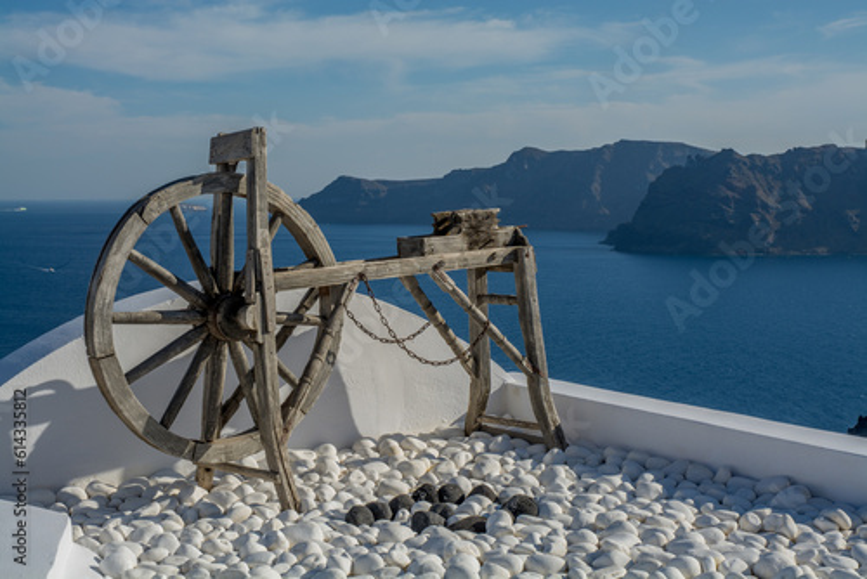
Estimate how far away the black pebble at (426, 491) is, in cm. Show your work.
Endpoints: (411, 494), (438, 494)
True size: about 14.9 cm
Apparent size = 438 - 411 = 27 px
Focal length: about 910 px
Distance from the camera = focal length * true size / apparent size = 910 * 14.9 / 27 = 502.2 cm
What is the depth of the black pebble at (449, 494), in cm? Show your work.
Endpoints: (437, 494), (464, 494)
True size: about 14.9 cm
Apparent size = 464 - 437 = 27 px
Distance from the camera = focal length * true size / apparent size = 910 * 14.9 / 27 = 502.2 cm
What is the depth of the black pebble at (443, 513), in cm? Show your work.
Endpoints: (434, 503), (452, 516)
True size: about 12.0 cm
Apparent size = sqrt((452 - 434)^2 + (516 - 503)^2) = 22 px
Distance from the camera = focal length * true size / apparent size = 910 * 12.0 / 22 = 496.4 cm
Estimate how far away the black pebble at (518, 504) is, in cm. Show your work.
Endpoints: (502, 506), (538, 504)
True size: about 19.0 cm
Apparent size = sqrt((538 - 502)^2 + (506 - 504)^2) = 36 px
Distance from the camera = focal length * true size / apparent size = 910 * 19.0 / 36 = 480.3 cm
